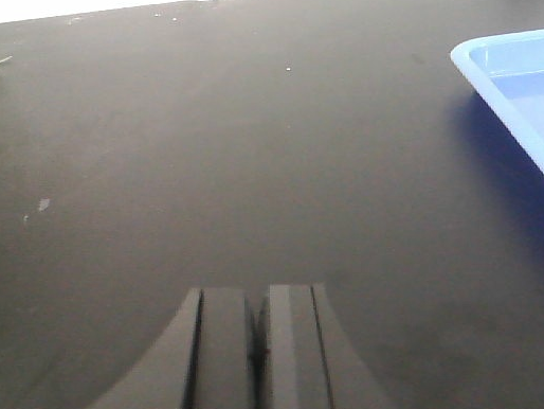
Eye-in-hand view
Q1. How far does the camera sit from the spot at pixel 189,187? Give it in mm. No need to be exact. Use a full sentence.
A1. From where the picture was taken, the spot at pixel 189,187 is about 375mm away.

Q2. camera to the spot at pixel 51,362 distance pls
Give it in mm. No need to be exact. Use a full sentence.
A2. The distance from the camera to the spot at pixel 51,362 comes out to 264mm.

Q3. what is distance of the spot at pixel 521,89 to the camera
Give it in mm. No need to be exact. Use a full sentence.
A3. The spot at pixel 521,89 appears at a camera distance of 433mm.

